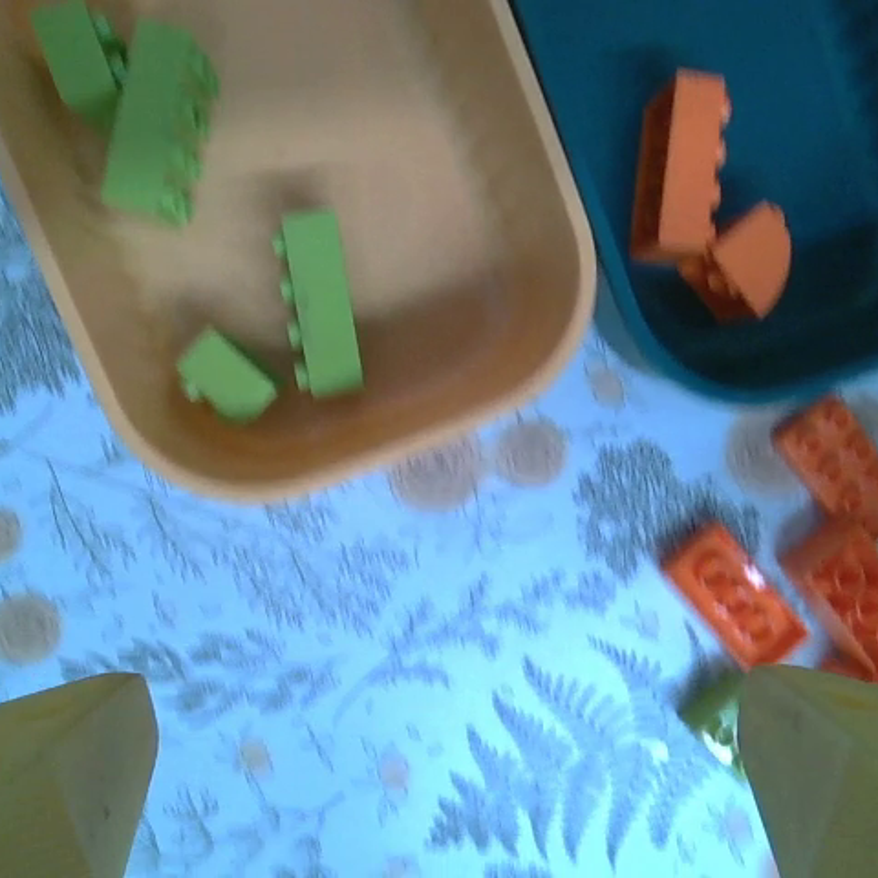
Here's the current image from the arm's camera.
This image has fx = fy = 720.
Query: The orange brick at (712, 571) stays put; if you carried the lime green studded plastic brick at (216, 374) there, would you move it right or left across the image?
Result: right
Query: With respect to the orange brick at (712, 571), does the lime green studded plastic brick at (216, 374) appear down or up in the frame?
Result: up
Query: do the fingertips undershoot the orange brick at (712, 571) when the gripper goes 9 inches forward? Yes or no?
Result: No.
